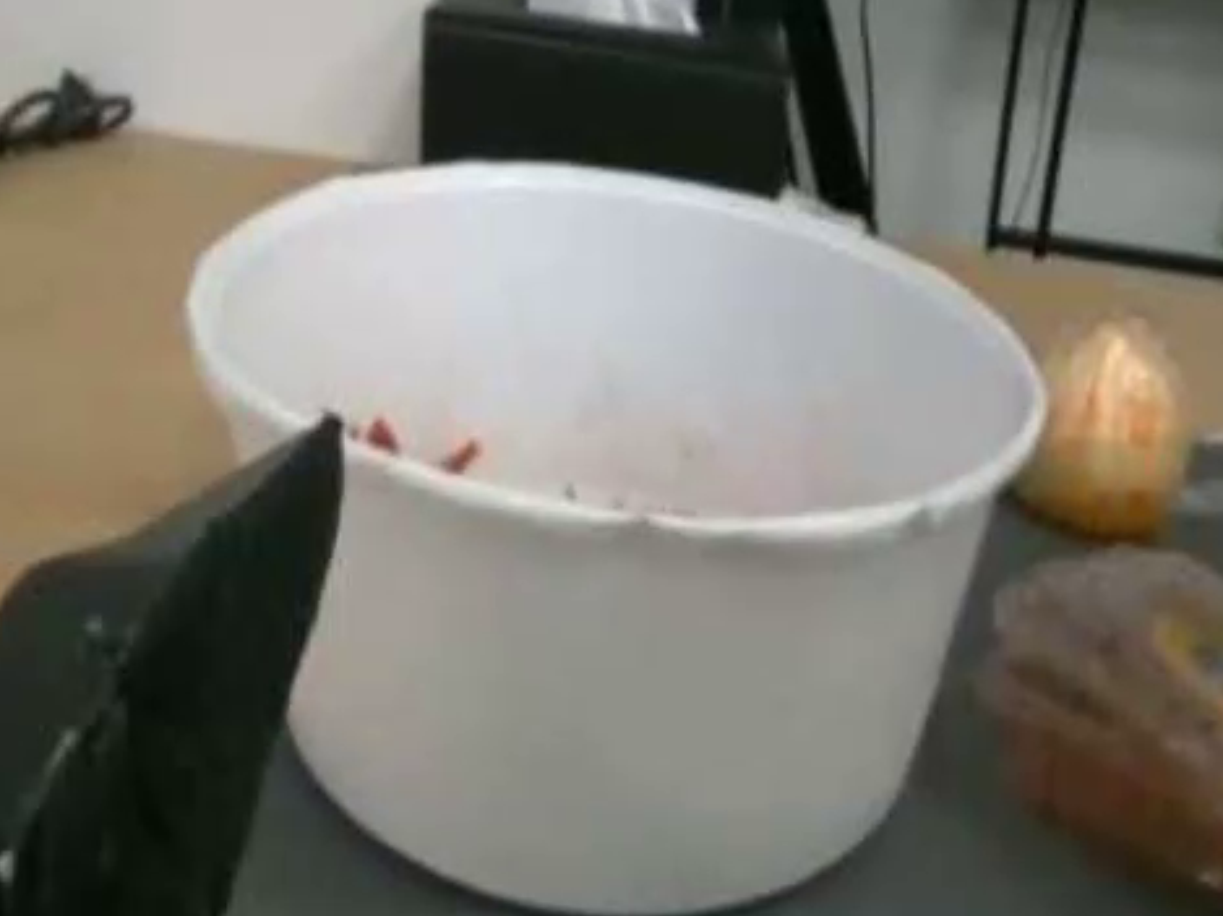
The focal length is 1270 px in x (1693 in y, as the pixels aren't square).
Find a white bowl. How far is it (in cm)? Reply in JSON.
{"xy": [627, 598], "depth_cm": 26.4}
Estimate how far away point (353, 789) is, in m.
0.313
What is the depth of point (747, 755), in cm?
29.1
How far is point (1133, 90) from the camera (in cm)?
309.0
